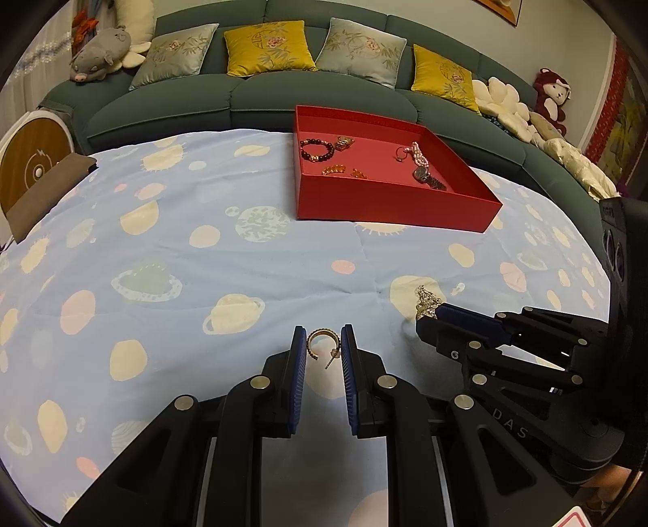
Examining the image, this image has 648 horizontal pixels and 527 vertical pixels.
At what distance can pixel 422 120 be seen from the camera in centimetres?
80.2

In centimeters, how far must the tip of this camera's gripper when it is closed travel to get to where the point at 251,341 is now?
5.6

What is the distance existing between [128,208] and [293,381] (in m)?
0.28

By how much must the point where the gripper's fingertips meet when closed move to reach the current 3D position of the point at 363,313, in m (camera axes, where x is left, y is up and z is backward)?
(-0.028, 0.005, -0.052)

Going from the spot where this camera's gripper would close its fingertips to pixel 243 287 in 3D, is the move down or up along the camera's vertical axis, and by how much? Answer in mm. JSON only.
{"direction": "up", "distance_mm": 24}

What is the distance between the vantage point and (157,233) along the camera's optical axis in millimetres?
199

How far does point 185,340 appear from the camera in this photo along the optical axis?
147 mm

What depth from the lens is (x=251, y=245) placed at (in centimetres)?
20.8

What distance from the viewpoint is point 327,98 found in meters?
0.73

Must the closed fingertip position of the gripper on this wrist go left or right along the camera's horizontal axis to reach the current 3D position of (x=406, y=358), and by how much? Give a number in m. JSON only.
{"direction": "right", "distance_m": 0.057}

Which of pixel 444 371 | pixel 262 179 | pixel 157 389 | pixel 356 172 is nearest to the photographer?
pixel 157 389

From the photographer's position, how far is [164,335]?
14.5cm

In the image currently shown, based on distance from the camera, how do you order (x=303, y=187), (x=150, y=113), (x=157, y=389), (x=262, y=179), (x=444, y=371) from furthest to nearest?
1. (x=150, y=113)
2. (x=262, y=179)
3. (x=303, y=187)
4. (x=444, y=371)
5. (x=157, y=389)

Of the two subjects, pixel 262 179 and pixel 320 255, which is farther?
pixel 262 179

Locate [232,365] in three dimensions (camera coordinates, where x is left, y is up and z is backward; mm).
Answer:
(59, -58, -143)

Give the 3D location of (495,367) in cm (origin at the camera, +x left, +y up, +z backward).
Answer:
(-7.7, -4.3, -8.8)

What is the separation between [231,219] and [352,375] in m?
0.19

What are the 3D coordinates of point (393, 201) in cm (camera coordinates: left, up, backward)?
(-6.5, 6.8, -22.7)

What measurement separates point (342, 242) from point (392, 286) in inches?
2.38

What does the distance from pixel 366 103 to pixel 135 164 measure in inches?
31.30

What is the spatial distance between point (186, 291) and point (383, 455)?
178 mm

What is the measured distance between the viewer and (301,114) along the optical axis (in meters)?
0.35

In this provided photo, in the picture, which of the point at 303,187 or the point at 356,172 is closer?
the point at 303,187

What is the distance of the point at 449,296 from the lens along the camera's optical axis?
0.20 m

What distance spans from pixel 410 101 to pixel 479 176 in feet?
2.26

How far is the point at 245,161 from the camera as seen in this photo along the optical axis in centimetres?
29.3

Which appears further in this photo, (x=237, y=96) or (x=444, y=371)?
(x=237, y=96)
